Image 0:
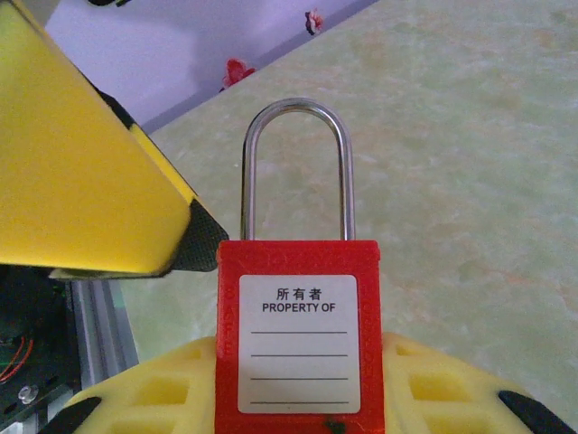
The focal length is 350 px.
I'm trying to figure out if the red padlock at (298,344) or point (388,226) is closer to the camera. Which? I'd say the red padlock at (298,344).
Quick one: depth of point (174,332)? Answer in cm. 28.8 cm, roughly.
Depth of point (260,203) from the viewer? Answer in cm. Looks like 35.9 cm.
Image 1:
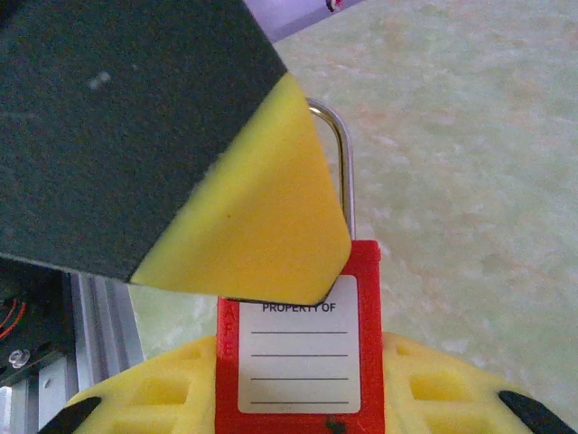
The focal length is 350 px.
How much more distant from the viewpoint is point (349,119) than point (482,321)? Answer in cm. By about 15.7 cm.
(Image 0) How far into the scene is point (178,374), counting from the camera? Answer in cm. The depth is 7.1 cm.
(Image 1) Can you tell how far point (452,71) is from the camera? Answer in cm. 38.8 cm, roughly.
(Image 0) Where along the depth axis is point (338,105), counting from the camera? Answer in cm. About 43.0 cm.
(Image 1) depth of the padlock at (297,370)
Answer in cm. It's 7.6 cm away.
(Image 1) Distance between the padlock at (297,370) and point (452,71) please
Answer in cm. I get 40.8 cm.
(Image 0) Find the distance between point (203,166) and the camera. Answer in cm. 43.3 cm, roughly.
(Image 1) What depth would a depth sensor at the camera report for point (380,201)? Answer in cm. Estimated at 29.4 cm.
